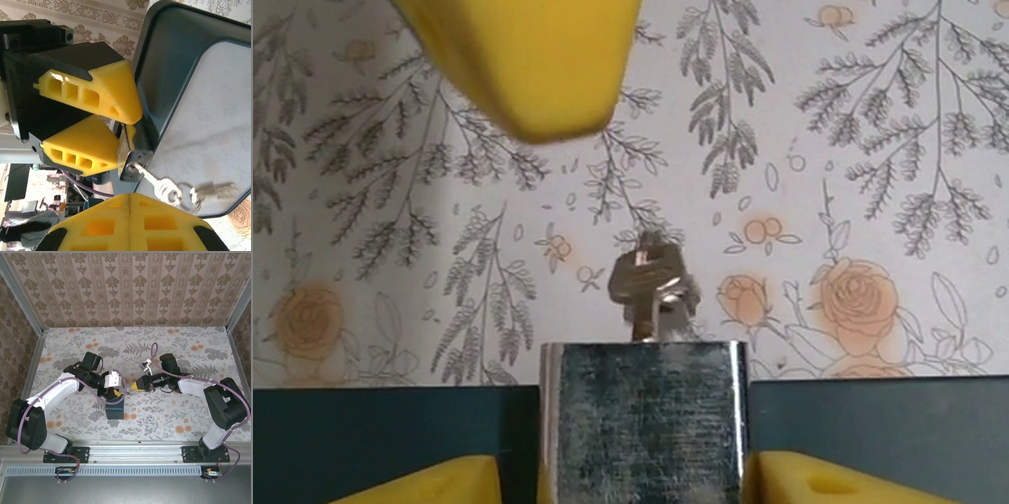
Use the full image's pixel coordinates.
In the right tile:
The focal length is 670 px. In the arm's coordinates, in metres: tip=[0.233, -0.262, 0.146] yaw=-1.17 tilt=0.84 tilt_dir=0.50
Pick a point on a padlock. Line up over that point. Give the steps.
Padlock: at (645, 436)
Going straight down, the gripper lands at: (625, 483)
Error right in the picture ≈ 0.004 m
Error up in the picture ≈ 0.006 m
Picture right, in the arm's axes = (cos(yaw), sin(yaw)) = (cos(-1.17), sin(-1.17)) = (0.390, -0.921)
Picture up, in the arm's axes = (-sin(yaw), cos(yaw)) = (0.921, 0.390)
Move = error right * picture right + error up * picture up = 0.004 * (0.390, -0.921) + 0.006 * (0.921, 0.390) = (0.007, -0.001) m
Goal = tip + move = (0.233, -0.262) + (0.007, -0.001) = (0.240, -0.263) m
Distance to move = sqrt(0.007^2 + (-0.001)^2) = 0.007 m
Lined up before moving (within 0.02 m)? 0.007 < 0.02, so yes
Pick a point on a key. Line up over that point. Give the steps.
Key: at (651, 288)
Going straight down, the gripper lands at: (625, 483)
Error right in the picture ≈ 0.004 m
Error up in the picture ≈ 0.031 m
Picture right, in the arm's axes = (cos(yaw), sin(yaw)) = (cos(-1.17), sin(-1.17)) = (0.390, -0.921)
Picture up, in the arm's axes = (-sin(yaw), cos(yaw)) = (0.921, 0.390)
Move = error right * picture right + error up * picture up = 0.004 * (0.390, -0.921) + 0.031 * (0.921, 0.390) = (0.030, 0.008) m
Goal = tip + move = (0.233, -0.262) + (0.030, 0.008) = (0.263, -0.254) m
Distance to move = sqrt(0.030^2 + 0.008^2) = 0.031 m
Lined up before moving (within 0.02 m)? 0.031 >= 0.02, so no
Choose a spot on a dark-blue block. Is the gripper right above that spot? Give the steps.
Dark-blue block: at (318, 445)
Going straight down, the gripper lands at: (625, 483)
Error right in the picture ≈ -0.050 m
Error up in the picture ≈ 0.007 m
Picture right, in the arm's axes = (cos(yaw), sin(yaw)) = (cos(-1.17), sin(-1.17)) = (0.390, -0.921)
Picture up, in the arm's axes = (-sin(yaw), cos(yaw)) = (0.921, 0.390)
Move = error right * picture right + error up * picture up = -0.050 * (0.390, -0.921) + 0.007 * (0.921, 0.390) = (-0.013, 0.049) m
Goal = tip + move = (0.233, -0.262) + (-0.013, 0.049) = (0.220, -0.213) m
Distance to move = sqrt((-0.013)^2 + 0.049^2) = 0.051 m
Lined up (within 0.02 m)? 0.051 >= 0.02, so no
